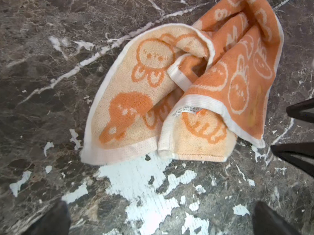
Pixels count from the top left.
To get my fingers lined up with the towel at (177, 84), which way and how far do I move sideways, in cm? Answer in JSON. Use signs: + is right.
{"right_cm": 2.3}

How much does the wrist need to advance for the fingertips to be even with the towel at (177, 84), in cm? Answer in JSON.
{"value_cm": 14.4}

